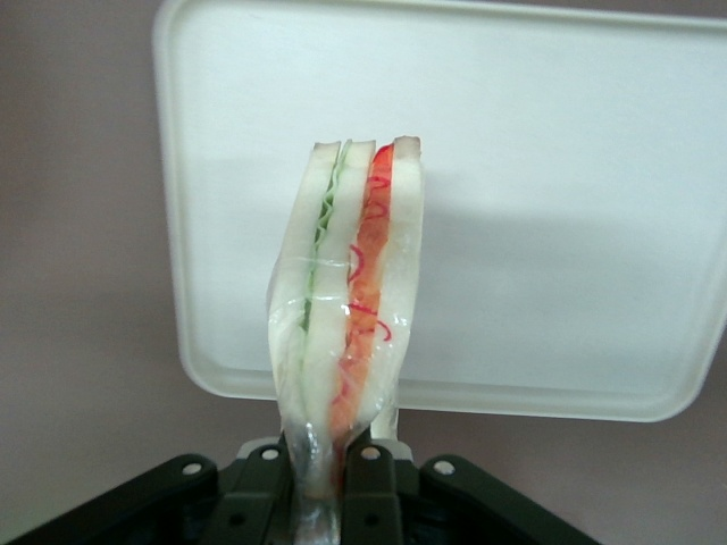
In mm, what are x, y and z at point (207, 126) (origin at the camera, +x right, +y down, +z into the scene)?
(-98, -94, 271)

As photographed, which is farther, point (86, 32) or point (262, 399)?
point (262, 399)

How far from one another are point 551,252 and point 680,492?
0.807 feet

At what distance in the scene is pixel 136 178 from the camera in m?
0.283

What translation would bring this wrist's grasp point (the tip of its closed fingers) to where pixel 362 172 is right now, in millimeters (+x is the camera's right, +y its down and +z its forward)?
(11, -95, 15)

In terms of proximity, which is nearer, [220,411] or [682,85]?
[682,85]

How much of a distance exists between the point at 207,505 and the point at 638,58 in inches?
12.07

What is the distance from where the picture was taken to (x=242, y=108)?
0.877ft

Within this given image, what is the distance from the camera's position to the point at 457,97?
0.263 m

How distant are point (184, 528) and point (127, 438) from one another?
0.298m

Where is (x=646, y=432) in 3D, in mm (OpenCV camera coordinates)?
(219, 120, 342)

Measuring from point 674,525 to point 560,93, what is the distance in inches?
14.57

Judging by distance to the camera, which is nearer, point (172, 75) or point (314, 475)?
point (314, 475)

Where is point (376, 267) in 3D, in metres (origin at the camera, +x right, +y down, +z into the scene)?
(0.003, -0.004, 0.147)

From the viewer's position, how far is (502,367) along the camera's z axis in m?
0.325

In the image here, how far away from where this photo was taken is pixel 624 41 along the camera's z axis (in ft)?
0.825

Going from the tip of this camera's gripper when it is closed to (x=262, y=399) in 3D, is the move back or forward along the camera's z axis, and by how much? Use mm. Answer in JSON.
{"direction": "forward", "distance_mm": 165}

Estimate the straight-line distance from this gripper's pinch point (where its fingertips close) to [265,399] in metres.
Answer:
0.181

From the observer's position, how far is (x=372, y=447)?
4.72 inches

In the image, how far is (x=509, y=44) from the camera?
25.3 centimetres

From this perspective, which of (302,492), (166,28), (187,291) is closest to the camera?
(302,492)

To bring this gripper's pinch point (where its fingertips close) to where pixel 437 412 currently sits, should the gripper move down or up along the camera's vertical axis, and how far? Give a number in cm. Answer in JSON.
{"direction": "down", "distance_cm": 5.2}

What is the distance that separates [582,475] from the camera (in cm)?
35.8

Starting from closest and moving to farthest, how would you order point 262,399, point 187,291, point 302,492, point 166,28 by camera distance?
point 302,492
point 166,28
point 187,291
point 262,399

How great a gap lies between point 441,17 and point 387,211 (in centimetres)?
15.5

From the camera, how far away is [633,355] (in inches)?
12.61

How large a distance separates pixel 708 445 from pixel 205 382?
1.289 ft
